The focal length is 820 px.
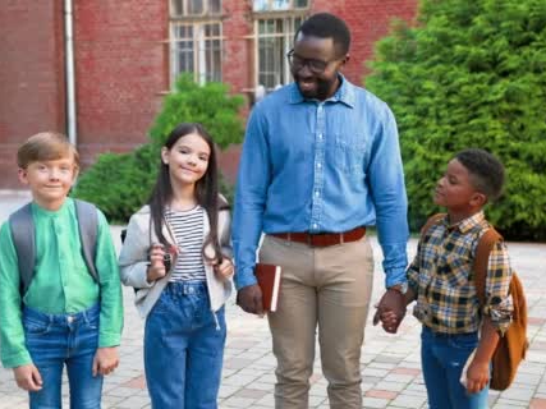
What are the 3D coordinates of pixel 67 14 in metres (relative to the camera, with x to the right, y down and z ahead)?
(-4.57, -4.22, 18.05)

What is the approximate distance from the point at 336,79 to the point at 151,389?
4.73 ft

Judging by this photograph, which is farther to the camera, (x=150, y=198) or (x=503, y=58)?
(x=503, y=58)

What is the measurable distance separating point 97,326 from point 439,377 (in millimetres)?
1339

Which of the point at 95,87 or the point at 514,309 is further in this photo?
the point at 95,87

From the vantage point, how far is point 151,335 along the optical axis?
3.27 metres

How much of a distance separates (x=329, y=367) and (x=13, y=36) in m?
16.8

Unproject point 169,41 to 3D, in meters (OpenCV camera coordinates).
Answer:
(-2.23, -3.51, 17.57)

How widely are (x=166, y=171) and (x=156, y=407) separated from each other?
954mm

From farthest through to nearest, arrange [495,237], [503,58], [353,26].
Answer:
1. [353,26]
2. [503,58]
3. [495,237]

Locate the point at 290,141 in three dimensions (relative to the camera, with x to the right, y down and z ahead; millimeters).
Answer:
(70, -248, 3218)

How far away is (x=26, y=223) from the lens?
9.87 ft

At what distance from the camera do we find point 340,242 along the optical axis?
3.24 meters

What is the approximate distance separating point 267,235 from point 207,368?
591 mm

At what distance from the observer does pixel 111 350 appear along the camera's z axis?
3079 mm

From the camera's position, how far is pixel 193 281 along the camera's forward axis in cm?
327

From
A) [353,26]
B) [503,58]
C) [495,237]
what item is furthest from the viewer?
[353,26]

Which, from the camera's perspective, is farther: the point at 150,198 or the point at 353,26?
the point at 353,26

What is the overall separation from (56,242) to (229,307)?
167 inches

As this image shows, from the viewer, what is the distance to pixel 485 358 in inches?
117

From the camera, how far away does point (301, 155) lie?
3.22 meters

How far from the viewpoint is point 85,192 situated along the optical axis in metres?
13.7

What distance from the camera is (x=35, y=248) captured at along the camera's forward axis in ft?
9.82
